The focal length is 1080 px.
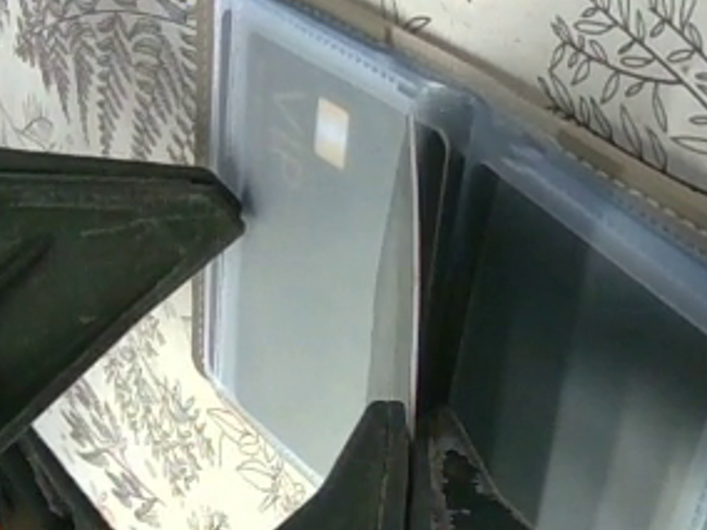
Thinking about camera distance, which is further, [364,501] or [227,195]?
[227,195]

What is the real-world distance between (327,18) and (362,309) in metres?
0.051

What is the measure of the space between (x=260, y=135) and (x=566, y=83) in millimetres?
70

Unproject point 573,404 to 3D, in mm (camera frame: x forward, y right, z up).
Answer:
(154, 32, -20)

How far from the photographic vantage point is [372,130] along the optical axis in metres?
0.177

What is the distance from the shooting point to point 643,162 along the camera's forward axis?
147 millimetres

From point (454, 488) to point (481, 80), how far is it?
3.20 inches

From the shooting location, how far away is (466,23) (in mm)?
170

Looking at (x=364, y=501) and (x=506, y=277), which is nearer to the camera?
(x=364, y=501)

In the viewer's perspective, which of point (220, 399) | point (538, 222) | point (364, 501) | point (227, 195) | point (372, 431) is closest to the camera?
point (364, 501)

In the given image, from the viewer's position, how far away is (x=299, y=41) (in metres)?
0.189

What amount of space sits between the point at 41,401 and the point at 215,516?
0.088 metres

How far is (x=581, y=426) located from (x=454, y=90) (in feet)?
0.179

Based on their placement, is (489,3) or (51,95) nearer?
(489,3)

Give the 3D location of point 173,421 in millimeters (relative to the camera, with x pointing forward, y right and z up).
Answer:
(302, -50, -44)

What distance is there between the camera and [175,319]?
28.4cm

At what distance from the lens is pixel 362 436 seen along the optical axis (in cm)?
12.8

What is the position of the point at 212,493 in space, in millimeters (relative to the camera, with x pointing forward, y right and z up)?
(291, -37, -62)

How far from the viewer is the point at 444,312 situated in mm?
167

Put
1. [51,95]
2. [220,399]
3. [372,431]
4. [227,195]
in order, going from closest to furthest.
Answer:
[372,431], [227,195], [220,399], [51,95]

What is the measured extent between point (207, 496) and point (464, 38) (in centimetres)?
16.8

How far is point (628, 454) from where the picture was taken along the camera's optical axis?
0.147 metres

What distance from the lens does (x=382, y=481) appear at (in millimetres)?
110
